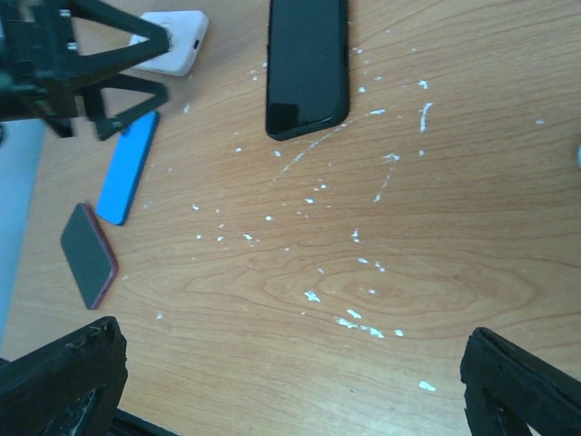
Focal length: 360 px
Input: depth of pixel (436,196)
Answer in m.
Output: Pixel (436,196) sits about 0.218 metres away.
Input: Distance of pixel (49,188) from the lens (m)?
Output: Somewhere near 0.584 metres.
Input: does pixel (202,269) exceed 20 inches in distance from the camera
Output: No.
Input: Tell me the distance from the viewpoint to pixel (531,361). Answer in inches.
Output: About 2.9 inches from the camera.
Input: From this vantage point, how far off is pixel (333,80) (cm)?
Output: 26.7 centimetres.
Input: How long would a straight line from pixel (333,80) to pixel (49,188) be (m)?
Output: Estimated: 0.539 metres.
